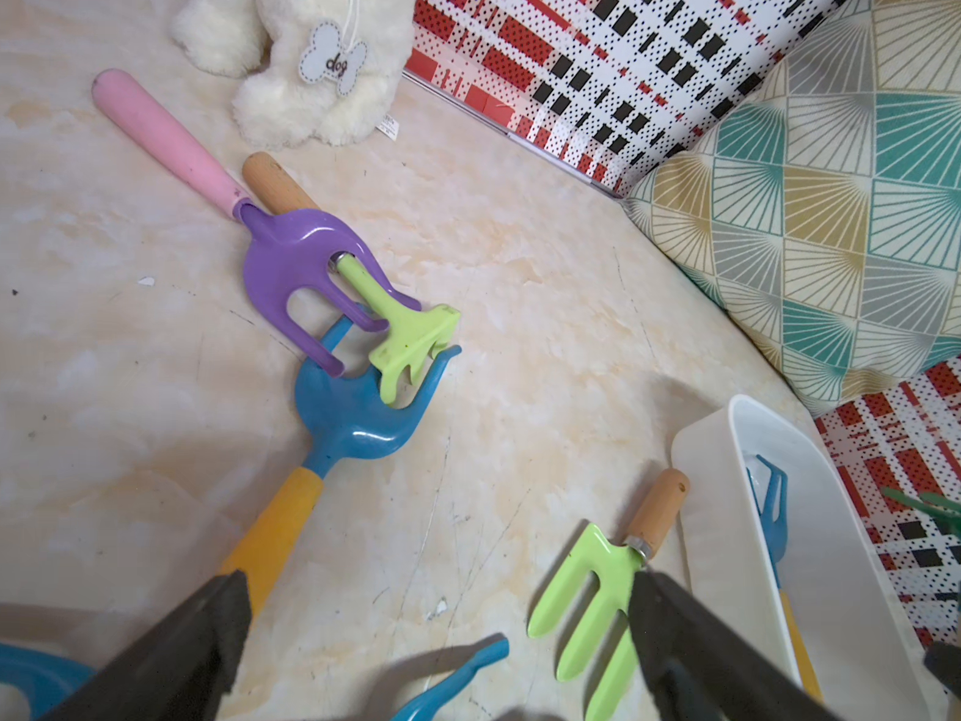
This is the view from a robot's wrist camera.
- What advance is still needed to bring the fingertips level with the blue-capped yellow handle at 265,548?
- 5.8 cm
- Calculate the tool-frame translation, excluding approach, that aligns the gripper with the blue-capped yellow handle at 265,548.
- left by 7.1 cm, down by 5.4 cm
